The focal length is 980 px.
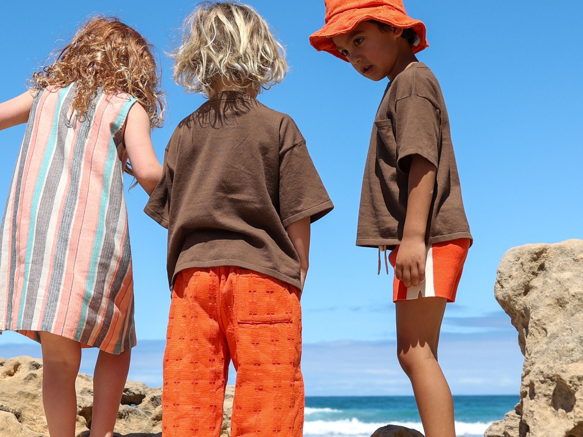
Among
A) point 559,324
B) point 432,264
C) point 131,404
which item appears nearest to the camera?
point 559,324

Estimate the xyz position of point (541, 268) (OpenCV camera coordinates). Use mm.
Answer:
(806, 163, 3183)

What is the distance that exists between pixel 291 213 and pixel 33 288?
1.14 meters

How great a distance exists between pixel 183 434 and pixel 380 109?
5.18ft

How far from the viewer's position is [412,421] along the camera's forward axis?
3180cm

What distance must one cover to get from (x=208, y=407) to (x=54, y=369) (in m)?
0.68

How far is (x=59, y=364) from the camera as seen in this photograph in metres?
4.13

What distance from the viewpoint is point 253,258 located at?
4022 millimetres

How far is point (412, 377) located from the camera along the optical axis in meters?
3.91

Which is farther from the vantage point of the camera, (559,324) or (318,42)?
(318,42)

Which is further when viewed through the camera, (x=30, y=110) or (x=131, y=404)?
(x=131, y=404)

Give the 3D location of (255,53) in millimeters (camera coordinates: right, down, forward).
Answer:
(-160, -728, 4296)

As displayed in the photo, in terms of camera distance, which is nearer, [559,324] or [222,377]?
[559,324]

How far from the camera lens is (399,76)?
4.07 m

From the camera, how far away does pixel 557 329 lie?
2.95 metres

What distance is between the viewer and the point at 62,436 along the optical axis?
13.7 ft

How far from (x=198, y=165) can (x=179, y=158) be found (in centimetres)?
13

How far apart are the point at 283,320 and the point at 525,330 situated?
118 cm

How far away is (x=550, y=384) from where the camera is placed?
111 inches

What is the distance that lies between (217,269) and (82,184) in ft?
2.40

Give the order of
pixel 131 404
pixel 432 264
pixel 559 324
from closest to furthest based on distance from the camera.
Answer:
pixel 559 324 → pixel 432 264 → pixel 131 404

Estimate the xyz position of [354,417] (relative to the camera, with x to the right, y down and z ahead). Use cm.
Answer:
(214, 678, 3336)

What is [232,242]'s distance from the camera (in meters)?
4.06
